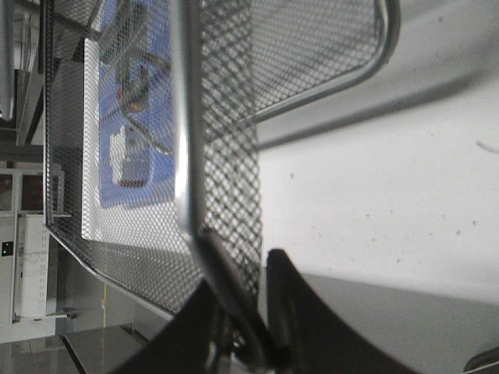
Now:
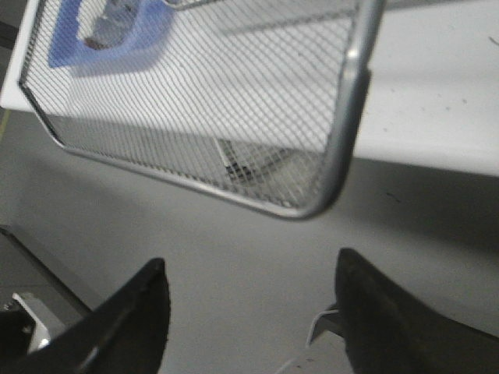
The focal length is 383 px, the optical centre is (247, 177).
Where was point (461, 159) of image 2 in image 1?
[493, 286]
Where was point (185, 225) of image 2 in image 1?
hidden
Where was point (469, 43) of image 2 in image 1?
[455, 131]
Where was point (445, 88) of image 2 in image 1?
[443, 192]
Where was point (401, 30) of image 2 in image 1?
[373, 124]
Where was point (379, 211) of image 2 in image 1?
hidden
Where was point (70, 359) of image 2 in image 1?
on the gripper
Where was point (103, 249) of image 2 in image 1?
hidden
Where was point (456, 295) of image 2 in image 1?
out of view
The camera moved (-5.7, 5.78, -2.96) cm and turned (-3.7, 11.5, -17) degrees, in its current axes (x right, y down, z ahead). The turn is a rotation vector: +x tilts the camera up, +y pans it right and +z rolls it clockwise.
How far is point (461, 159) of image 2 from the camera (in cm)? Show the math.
Same point in image 1: (493, 286)
Lens distortion: small
With the camera's turn undone = (493, 286) rotated by (3.7, -11.5, 17) degrees = (360, 301)
Parallax in y = 301 − 159 = 142 px
Pixels from centre = 301 − 177 = 124 px
Depth = (focal length × move down − pixels from centre × move ahead) / parallax = (383 × 5.78 − 124 × (-2.96)) / 142 = (2213.74 − (-367.04)) / 142 = 2580.78 / 142 = 18.2 cm
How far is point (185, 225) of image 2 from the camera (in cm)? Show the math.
Same point in image 1: hidden, so can't triangulate
Depth ≈ 142.4 cm
